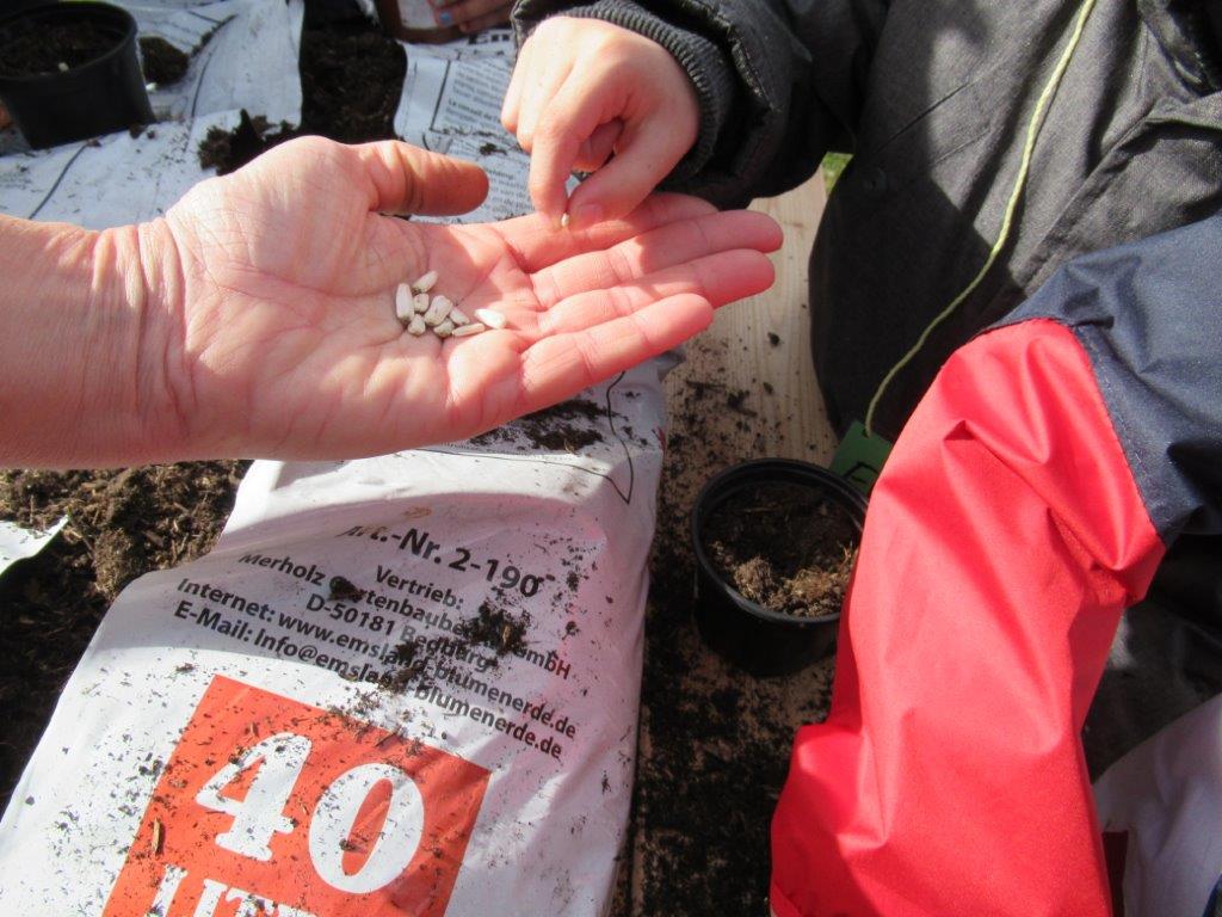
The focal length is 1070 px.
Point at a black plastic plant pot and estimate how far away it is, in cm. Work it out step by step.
Location: (744, 615)
Edge pixels: (753, 674), (775, 459)
Span in the image = √((775 − 753)² + (674 − 459)²) = 216 px
Actual span ≈ 11.0 cm
Depth = focal length × actual span ÷ span in the image = 1070 × 11.0 ÷ 216 = 54.5 cm
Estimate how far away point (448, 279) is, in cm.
54.2
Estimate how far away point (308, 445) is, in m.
0.465
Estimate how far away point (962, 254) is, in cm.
55.4
